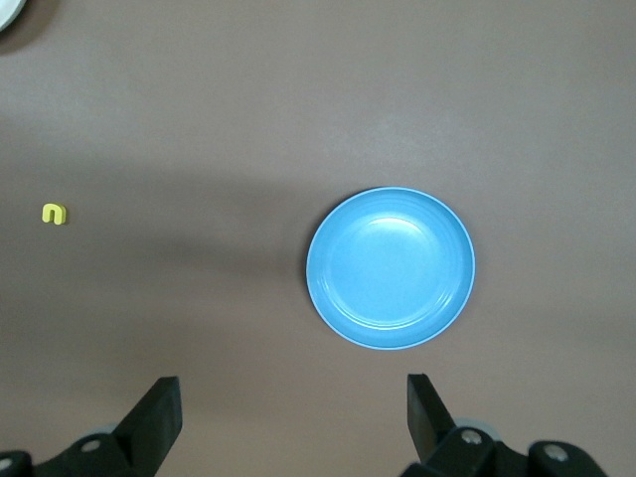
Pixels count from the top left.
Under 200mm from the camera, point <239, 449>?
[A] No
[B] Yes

[A] No

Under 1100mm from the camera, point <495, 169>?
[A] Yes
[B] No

[A] Yes

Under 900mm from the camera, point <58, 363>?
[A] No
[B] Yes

[B] Yes

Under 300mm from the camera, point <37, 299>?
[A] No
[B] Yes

[A] No

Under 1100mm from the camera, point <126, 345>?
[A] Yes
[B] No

[A] Yes

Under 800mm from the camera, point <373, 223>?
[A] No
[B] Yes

[B] Yes

